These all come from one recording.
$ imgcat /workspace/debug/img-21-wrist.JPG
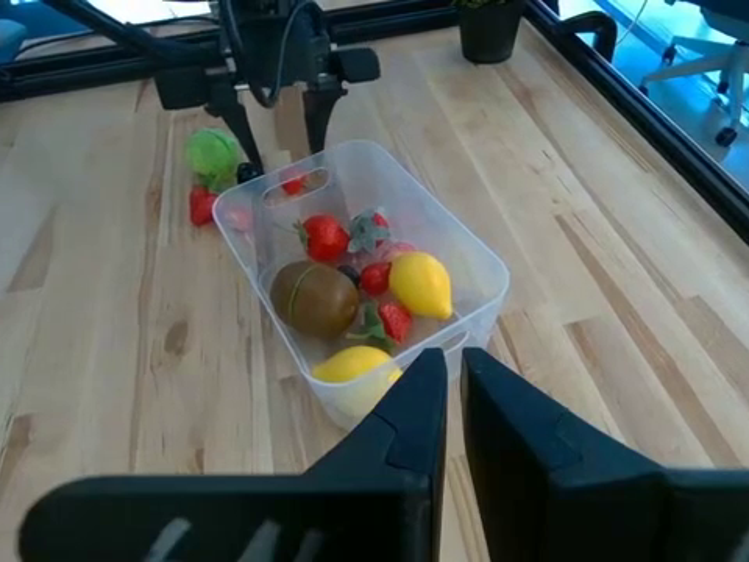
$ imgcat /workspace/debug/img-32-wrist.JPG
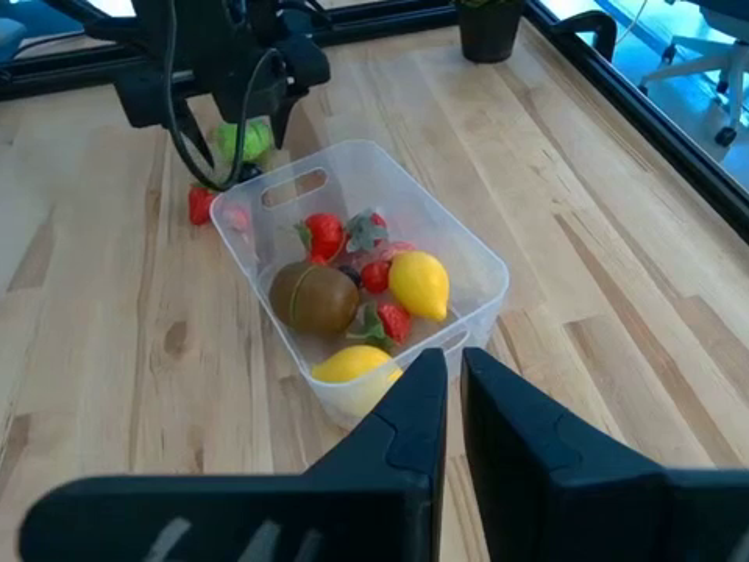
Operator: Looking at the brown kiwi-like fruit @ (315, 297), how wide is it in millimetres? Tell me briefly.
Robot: About 67 mm across.
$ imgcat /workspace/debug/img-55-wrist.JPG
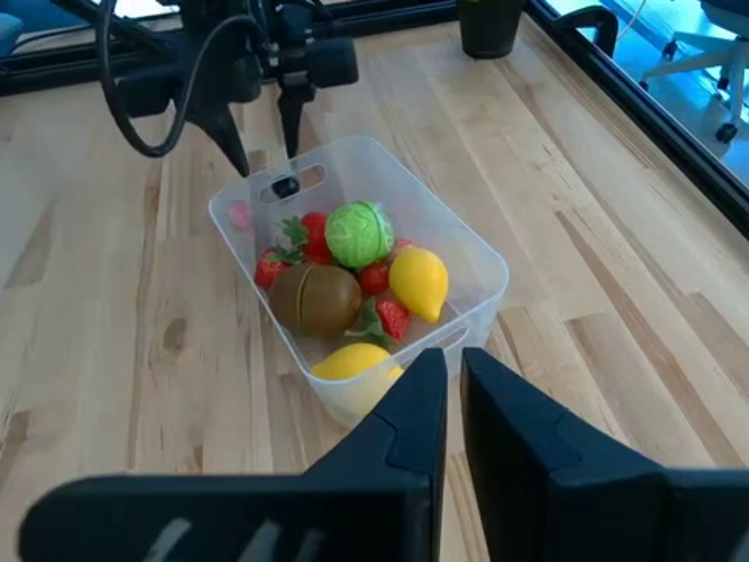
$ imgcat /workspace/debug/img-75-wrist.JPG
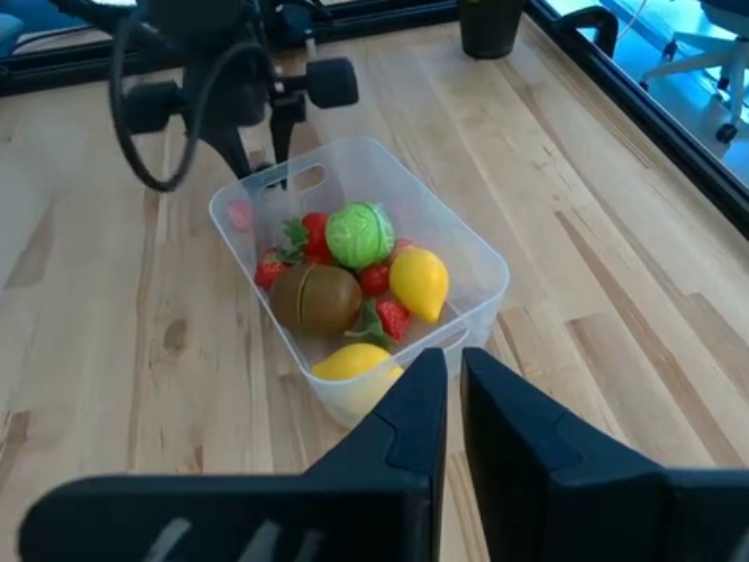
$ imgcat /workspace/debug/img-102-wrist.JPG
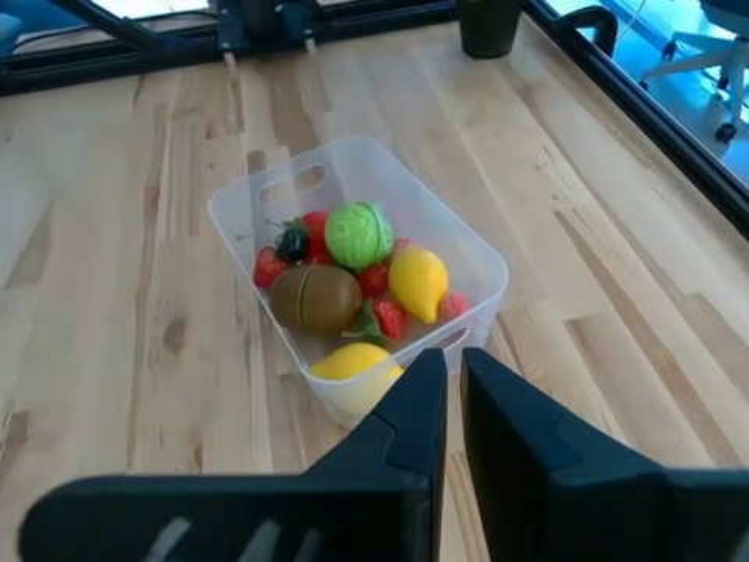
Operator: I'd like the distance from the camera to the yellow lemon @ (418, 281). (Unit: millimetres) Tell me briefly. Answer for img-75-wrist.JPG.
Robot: The depth is 329 mm.
